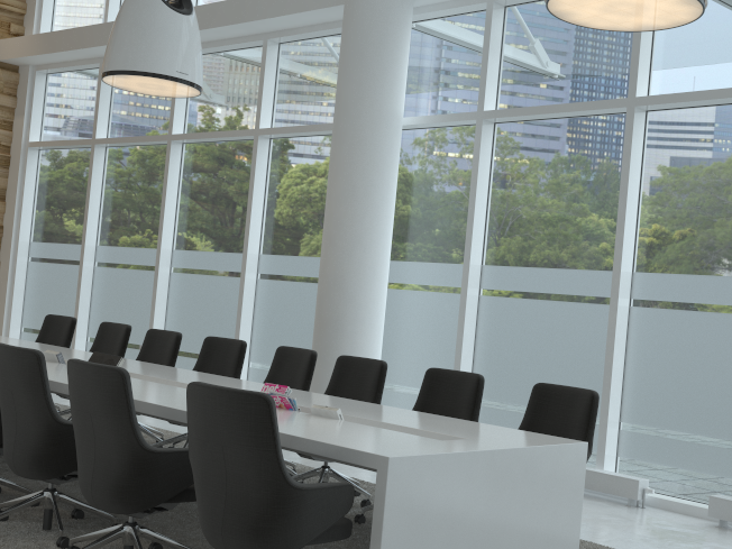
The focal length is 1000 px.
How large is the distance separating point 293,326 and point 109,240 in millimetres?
3671

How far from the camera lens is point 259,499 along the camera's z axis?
3.80 meters

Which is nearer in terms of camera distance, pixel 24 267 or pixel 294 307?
pixel 294 307

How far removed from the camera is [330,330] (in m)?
9.16

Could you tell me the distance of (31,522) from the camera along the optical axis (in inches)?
213

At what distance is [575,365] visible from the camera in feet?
27.2

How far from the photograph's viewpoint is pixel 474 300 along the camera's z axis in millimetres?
9091

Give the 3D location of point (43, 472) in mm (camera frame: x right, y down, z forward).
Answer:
(-1595, 979, 5010)

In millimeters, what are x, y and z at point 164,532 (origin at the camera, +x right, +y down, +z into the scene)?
(-1083, 1392, 5415)

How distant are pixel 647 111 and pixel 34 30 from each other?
9700mm

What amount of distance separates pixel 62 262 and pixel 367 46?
21.6 ft

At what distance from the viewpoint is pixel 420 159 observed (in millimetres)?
9796

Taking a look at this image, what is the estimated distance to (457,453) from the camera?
4257 mm

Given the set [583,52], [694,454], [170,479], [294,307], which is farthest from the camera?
[294,307]

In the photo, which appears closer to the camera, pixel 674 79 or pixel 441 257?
pixel 674 79

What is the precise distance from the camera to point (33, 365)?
16.2 feet

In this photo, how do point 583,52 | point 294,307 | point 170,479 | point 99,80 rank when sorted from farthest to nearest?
point 99,80
point 294,307
point 583,52
point 170,479

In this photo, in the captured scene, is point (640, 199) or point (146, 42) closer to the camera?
point (640, 199)

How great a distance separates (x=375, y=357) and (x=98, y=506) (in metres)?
4.93

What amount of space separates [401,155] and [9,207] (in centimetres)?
700

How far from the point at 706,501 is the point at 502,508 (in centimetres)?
349

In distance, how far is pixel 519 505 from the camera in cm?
460

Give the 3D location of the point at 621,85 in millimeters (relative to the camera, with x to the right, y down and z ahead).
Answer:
(2133, -1575, 8232)
